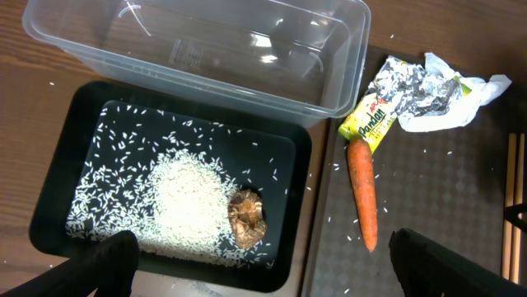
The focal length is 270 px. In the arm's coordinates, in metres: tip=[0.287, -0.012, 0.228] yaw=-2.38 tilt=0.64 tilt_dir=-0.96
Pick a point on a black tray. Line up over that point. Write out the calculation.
Black tray: at (300, 199)
Spot straight below the gripper: (243, 210)
Gap right in the picture: about 0.065 m
Gap up in the picture: about 0.013 m
Picture right, in the arm's axes = (cos(yaw), sin(yaw)) = (cos(-2.38), sin(-2.38)) = (-0.724, -0.690)
Picture up, in the arm's axes = (-sin(yaw), cos(yaw)) = (0.690, -0.724)
Move = gap right * picture right + gap up * picture up = 0.065 * (-0.724, -0.690) + 0.013 * (0.690, -0.724) = (-0.038, -0.054) m
New position = tip + move = (0.287, -0.012) + (-0.038, -0.054) = (0.249, -0.066) m
Distance to move = sqrt((-0.038)^2 + (-0.054)^2) = 0.066 m
Lined up before moving (within 0.02 m)? 0.066 >= 0.02, so no
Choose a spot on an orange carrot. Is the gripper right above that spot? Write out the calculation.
Orange carrot: at (362, 189)
Spot straight below the gripper: (243, 210)
Gap right in the picture: about 0.142 m
Gap up in the picture: about 0.025 m
Picture right, in the arm's axes = (cos(yaw), sin(yaw)) = (cos(-2.38), sin(-2.38)) = (-0.724, -0.690)
Picture up, in the arm's axes = (-sin(yaw), cos(yaw)) = (0.690, -0.724)
Move = gap right * picture right + gap up * picture up = 0.142 * (-0.724, -0.690) + 0.025 * (0.690, -0.724) = (-0.086, -0.116) m
New position = tip + move = (0.287, -0.012) + (-0.086, -0.116) = (0.201, -0.128) m
Distance to move = sqrt((-0.086)^2 + (-0.116)^2) = 0.144 m
Lined up (within 0.02 m)? 0.144 >= 0.02, so no
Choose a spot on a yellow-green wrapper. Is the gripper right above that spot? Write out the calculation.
Yellow-green wrapper: at (369, 124)
Spot straight below the gripper: (243, 210)
Gap right in the picture: about 0.159 m
Gap up in the picture: about 0.109 m
Picture right, in the arm's axes = (cos(yaw), sin(yaw)) = (cos(-2.38), sin(-2.38)) = (-0.724, -0.690)
Picture up, in the arm's axes = (-sin(yaw), cos(yaw)) = (0.690, -0.724)
Move = gap right * picture right + gap up * picture up = 0.159 * (-0.724, -0.690) + 0.109 * (0.690, -0.724) = (-0.040, -0.189) m
New position = tip + move = (0.287, -0.012) + (-0.040, -0.189) = (0.247, -0.201) m
Distance to move = sqrt((-0.040)^2 + (-0.189)^2) = 0.193 m
Lined up (within 0.02 m)? 0.193 >= 0.02, so no
